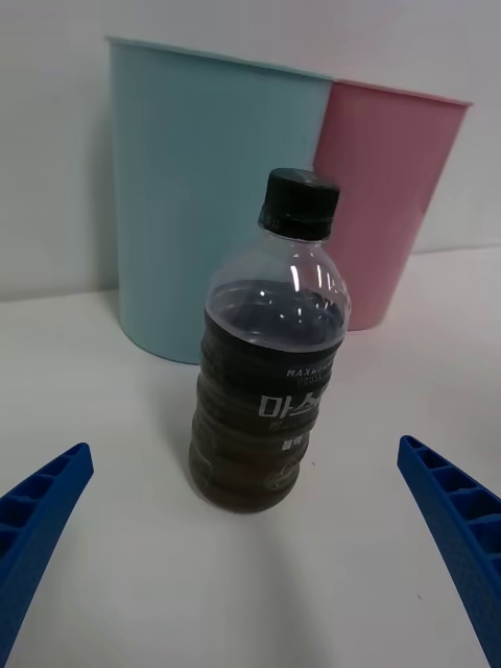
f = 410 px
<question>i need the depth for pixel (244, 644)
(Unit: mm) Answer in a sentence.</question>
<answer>Measured from the camera, pixel (244, 644) is 177 mm away.</answer>
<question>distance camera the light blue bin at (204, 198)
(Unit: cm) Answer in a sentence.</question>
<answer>The light blue bin at (204, 198) lies at roughly 27.2 cm from the camera.</answer>
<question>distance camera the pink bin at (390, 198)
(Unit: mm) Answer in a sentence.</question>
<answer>The distance from the camera to the pink bin at (390, 198) is 355 mm.</answer>
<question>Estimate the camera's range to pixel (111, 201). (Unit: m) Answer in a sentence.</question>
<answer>Looking through the camera, pixel (111, 201) is about 0.394 m away.</answer>
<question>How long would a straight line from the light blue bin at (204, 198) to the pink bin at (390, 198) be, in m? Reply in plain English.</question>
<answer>Straight-line distance, the light blue bin at (204, 198) to the pink bin at (390, 198): 0.176 m.</answer>
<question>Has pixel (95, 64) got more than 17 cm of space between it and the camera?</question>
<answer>Yep</answer>
